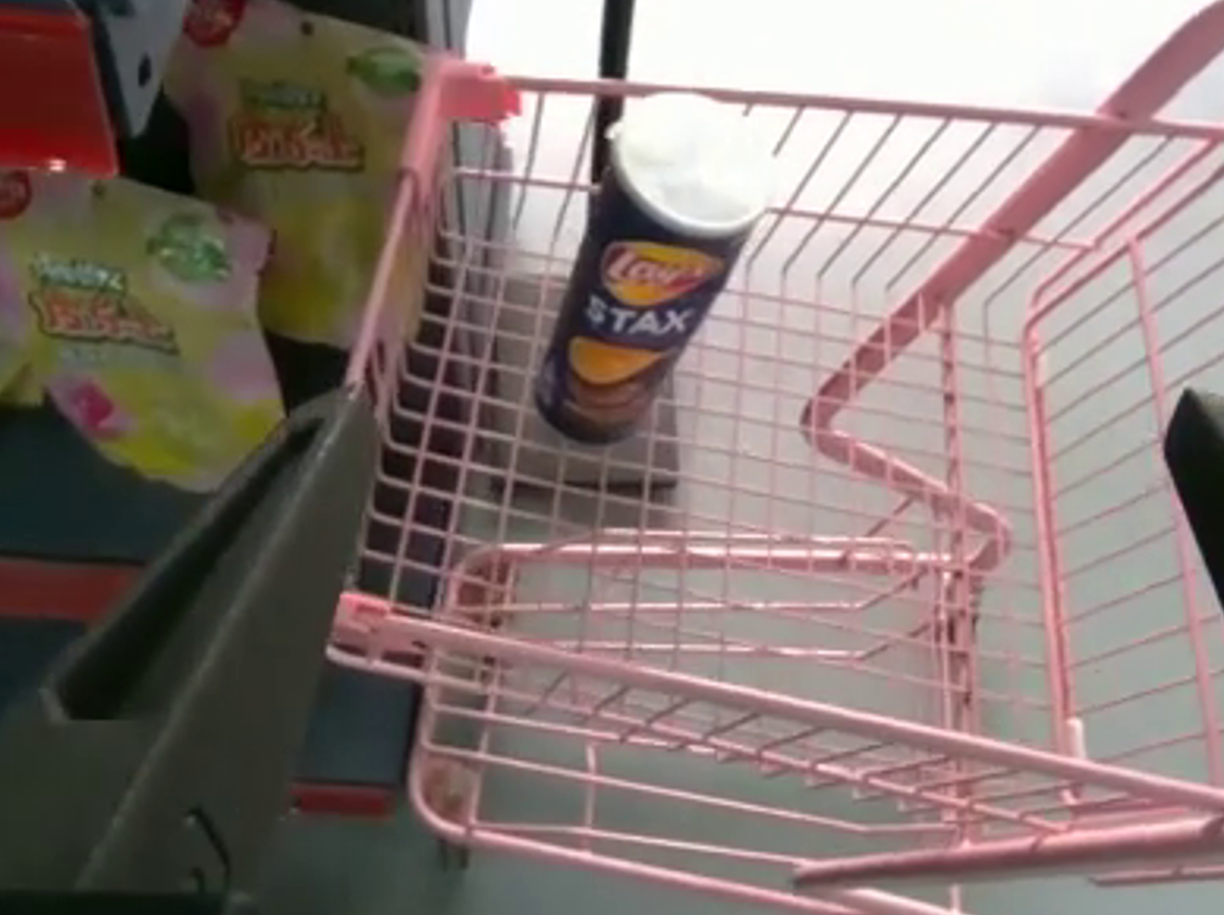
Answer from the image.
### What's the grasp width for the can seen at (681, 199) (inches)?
2.5 in

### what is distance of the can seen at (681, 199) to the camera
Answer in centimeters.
41.0 cm

